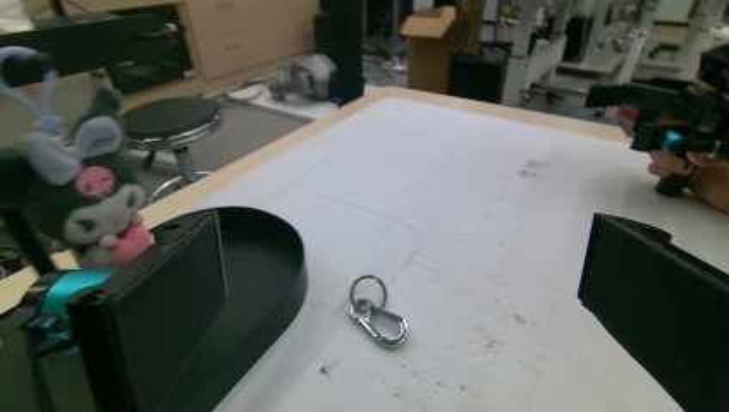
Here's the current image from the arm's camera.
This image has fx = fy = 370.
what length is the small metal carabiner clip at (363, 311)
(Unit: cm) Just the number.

4.5

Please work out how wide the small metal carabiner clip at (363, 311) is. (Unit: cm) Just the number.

1.9

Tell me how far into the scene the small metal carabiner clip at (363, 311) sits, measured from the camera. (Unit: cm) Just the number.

27.5

